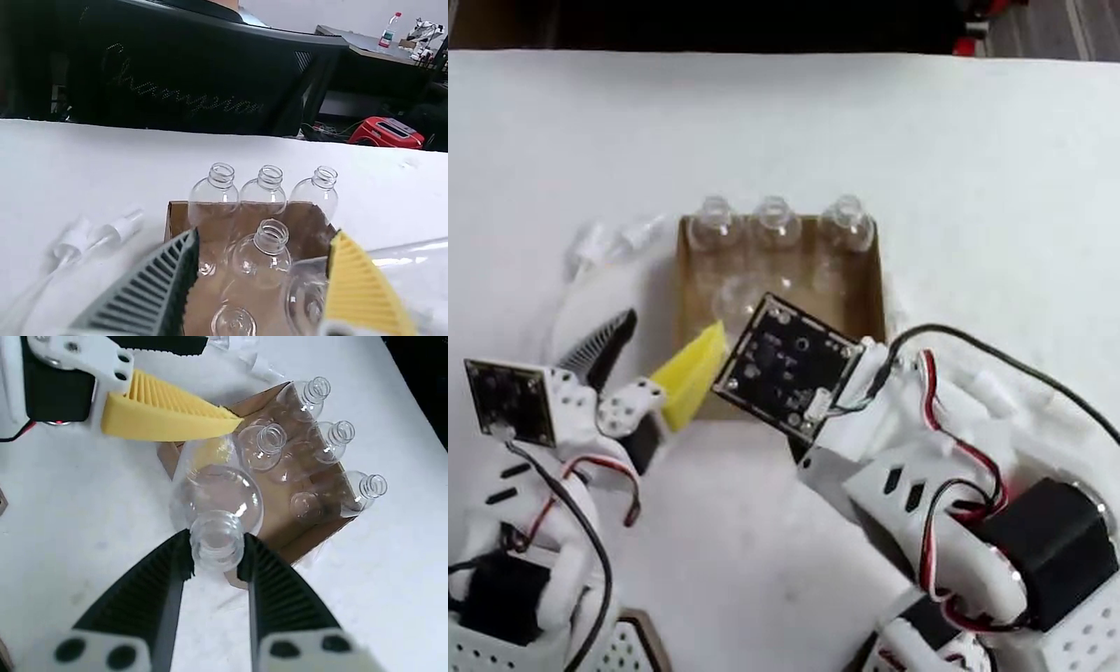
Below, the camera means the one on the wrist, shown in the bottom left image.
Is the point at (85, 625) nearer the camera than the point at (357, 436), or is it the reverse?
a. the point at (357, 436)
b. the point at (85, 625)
b.
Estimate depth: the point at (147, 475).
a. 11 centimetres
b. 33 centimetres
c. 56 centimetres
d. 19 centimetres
b.
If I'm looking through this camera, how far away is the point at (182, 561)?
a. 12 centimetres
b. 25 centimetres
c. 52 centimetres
a.
